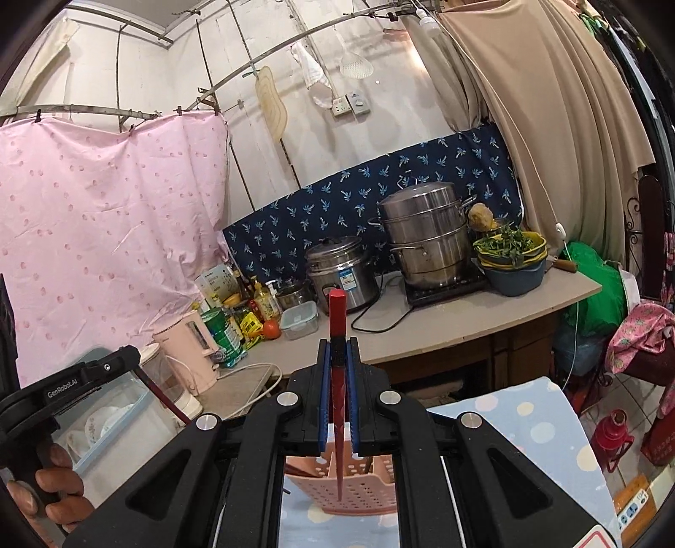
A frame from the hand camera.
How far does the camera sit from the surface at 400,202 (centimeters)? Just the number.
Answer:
75.5
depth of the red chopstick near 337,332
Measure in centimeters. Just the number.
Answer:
10.6
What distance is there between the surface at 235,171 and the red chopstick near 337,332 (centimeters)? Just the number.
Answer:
142.4
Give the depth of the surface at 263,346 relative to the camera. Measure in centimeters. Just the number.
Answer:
97.3
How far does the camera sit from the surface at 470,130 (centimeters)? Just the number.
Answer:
88.9
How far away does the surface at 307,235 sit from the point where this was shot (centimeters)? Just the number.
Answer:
120.5
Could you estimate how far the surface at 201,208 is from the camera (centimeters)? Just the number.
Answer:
106.5
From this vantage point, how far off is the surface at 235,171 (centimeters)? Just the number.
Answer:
125.1
